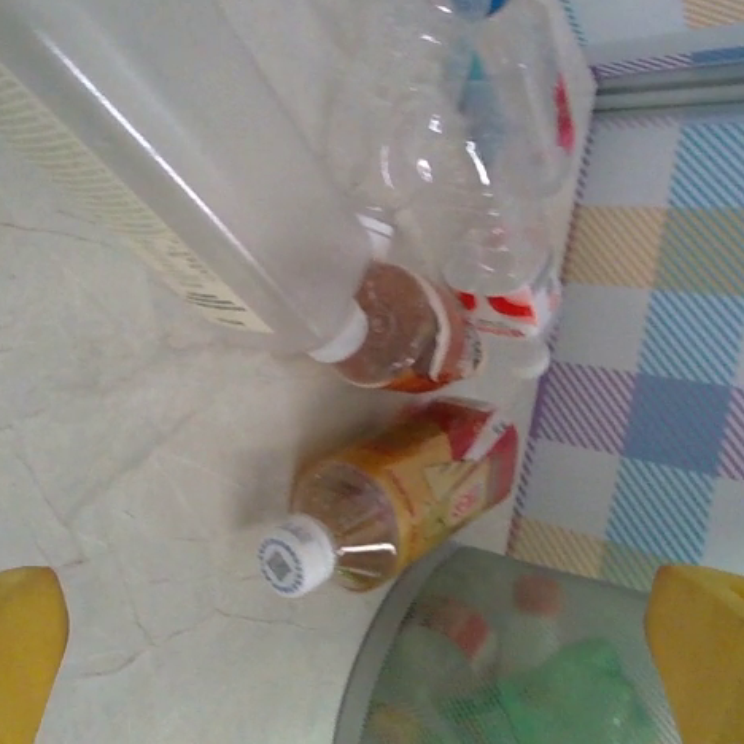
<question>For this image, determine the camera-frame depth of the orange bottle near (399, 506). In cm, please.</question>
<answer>~28.2 cm</answer>
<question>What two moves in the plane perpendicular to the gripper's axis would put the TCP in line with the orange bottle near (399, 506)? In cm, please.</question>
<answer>2.2 cm to the right, then 10.9 cm down</answer>
